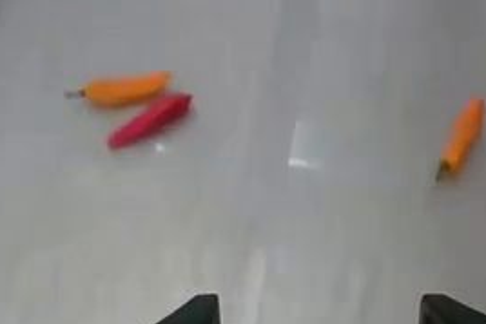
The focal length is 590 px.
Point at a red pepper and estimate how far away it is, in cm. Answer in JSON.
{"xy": [167, 107], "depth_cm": 36.5}
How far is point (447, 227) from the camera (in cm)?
33.4
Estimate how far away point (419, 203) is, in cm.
34.0
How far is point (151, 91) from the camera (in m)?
0.37
